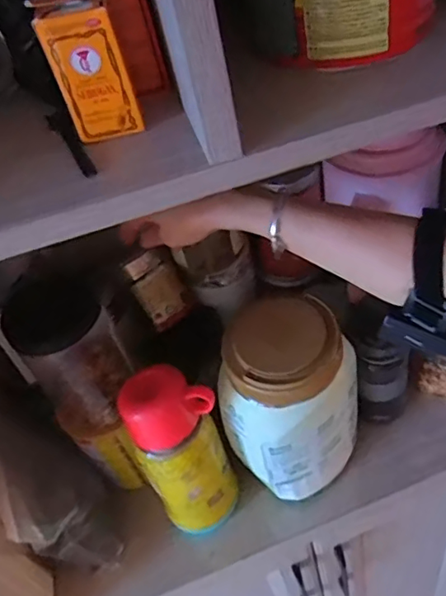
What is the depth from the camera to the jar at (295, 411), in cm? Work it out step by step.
Opposite edges: (289, 295), (290, 501)
Physical size across the line of sight ≈ 20.5 cm
Size in the image = √((290 - 289)² + (501 - 295)²) = 206 px
Focal length ≈ 540 px
Depth = focal length · physical size / size in the image = 540 · 20.5 / 206 = 53.7 cm
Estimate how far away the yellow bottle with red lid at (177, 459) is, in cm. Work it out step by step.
Opposite edges: (152, 366), (213, 529)
Physical size across the line of sight ≈ 16.7 cm
Size in the image = √((213 - 152)² + (529 - 366)²) = 174 px
Depth = focal length · physical size / size in the image = 540 · 16.7 / 174 = 51.8 cm
